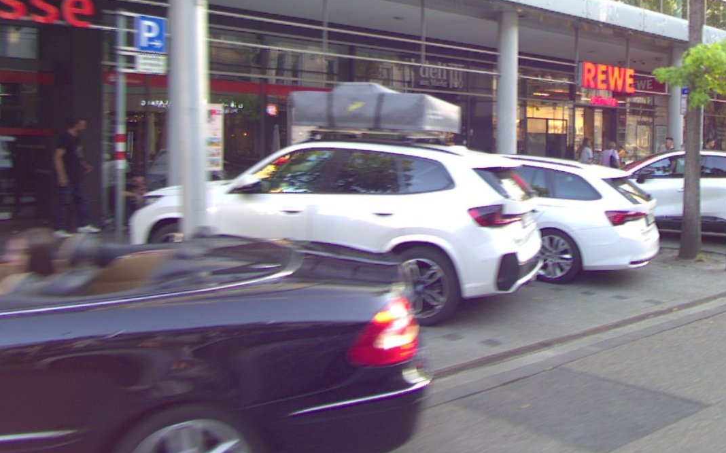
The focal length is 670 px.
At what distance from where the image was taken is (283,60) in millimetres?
17621

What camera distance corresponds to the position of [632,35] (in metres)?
15.3

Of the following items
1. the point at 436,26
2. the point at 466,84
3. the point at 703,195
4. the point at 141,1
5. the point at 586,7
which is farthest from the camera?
the point at 466,84

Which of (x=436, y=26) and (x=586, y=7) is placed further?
(x=436, y=26)

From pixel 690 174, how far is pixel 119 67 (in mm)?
7948

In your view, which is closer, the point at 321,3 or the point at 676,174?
the point at 676,174

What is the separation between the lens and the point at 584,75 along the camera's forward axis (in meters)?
14.1

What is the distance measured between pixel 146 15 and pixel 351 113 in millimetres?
6723

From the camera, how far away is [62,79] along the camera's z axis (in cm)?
1175

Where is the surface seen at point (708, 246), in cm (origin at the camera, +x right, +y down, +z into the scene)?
(559, 34, 1048)

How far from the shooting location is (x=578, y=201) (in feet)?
25.9

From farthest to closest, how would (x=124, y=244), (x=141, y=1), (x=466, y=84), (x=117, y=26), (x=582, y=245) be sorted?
(x=466, y=84) > (x=141, y=1) > (x=117, y=26) > (x=582, y=245) > (x=124, y=244)

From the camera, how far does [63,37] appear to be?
11481mm

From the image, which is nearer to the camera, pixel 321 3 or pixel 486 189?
pixel 486 189

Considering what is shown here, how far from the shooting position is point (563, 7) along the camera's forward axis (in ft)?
41.9

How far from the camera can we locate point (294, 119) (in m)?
6.88

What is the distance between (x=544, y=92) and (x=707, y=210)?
1075 centimetres

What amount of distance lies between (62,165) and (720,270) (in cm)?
961

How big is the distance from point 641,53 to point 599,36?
10.6 feet

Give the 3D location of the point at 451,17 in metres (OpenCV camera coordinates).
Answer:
(1.78, -4.07, 13.28)

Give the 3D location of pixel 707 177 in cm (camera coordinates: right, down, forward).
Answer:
(580, -76, 1079)

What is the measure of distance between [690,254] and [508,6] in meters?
5.71

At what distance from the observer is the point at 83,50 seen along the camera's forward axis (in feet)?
36.3
